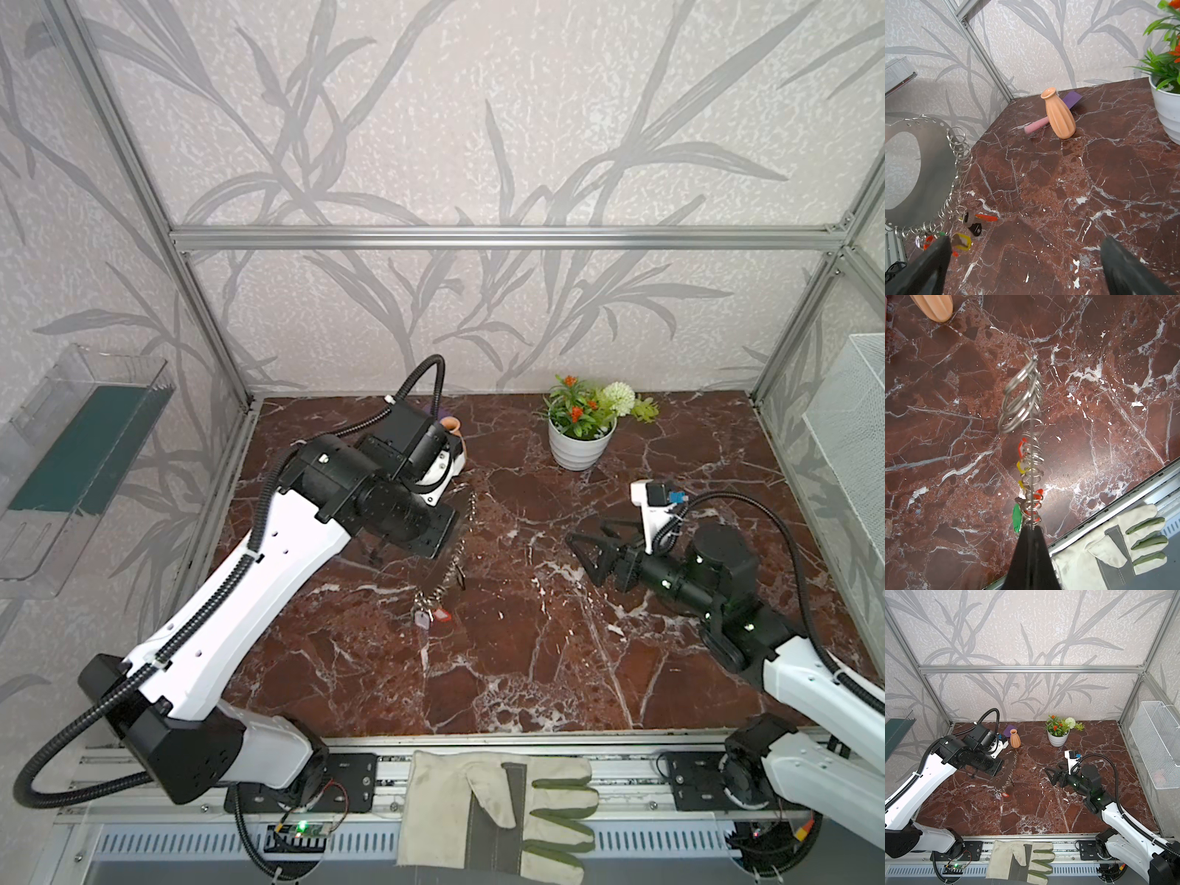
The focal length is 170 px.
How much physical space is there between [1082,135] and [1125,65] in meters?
0.250

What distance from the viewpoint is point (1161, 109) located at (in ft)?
0.885

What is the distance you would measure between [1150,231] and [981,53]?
2.769 feet

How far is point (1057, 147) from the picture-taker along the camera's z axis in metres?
0.453

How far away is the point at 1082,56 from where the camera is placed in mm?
550

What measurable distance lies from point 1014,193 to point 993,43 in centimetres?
62.1

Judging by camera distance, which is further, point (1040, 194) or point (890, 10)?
point (890, 10)

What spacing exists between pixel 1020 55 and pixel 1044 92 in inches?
14.58

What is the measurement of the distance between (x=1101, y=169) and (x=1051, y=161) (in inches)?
4.92

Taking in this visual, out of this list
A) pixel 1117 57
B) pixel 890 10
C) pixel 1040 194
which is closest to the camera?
pixel 1040 194

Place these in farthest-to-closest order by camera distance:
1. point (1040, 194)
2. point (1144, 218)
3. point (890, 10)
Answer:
1. point (890, 10)
2. point (1040, 194)
3. point (1144, 218)

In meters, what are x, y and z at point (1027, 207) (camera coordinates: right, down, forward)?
(-0.013, 0.126, 0.374)

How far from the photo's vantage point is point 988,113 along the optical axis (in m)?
0.852

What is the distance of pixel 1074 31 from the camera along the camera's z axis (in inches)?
20.05

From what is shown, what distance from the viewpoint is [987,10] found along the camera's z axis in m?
0.611

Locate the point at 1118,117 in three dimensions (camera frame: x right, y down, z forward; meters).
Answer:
(0.206, -0.067, 0.417)

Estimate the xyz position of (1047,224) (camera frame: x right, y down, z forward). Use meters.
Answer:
(0.028, 0.141, 0.324)

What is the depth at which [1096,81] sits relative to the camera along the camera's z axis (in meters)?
0.580

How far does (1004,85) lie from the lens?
863mm

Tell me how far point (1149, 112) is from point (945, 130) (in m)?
0.414

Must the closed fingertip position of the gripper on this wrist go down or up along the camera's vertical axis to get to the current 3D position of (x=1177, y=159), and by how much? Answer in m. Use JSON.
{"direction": "up", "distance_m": 0.032}

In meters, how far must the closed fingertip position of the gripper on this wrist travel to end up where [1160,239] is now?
0.238

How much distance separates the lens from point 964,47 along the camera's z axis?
736 millimetres

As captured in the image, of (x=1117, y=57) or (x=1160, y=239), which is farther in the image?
(x=1117, y=57)

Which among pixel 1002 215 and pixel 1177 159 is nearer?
pixel 1177 159

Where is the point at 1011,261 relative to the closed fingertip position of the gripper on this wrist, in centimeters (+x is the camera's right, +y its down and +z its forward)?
(-3.4, 15.0, 21.7)

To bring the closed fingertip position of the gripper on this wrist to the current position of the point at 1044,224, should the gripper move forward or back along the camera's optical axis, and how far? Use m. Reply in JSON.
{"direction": "forward", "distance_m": 0.233}
